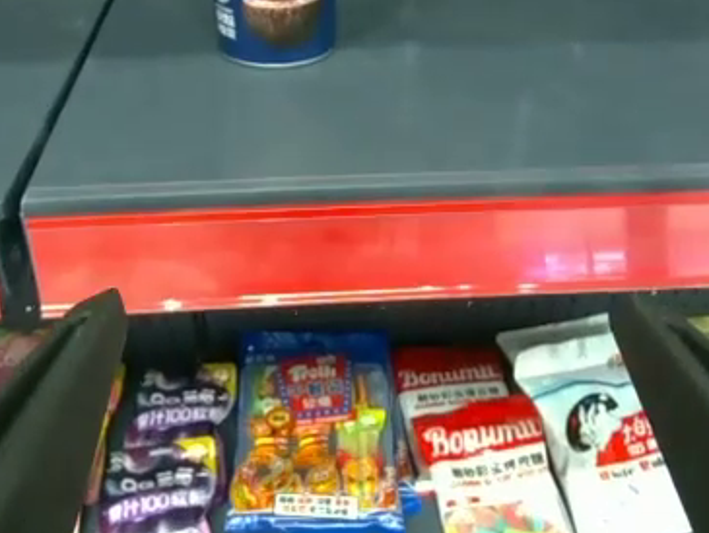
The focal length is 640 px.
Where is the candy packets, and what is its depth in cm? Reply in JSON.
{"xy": [329, 440], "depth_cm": 60.9}
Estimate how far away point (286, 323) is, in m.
0.702
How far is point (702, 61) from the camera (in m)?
0.331
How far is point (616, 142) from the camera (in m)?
0.272
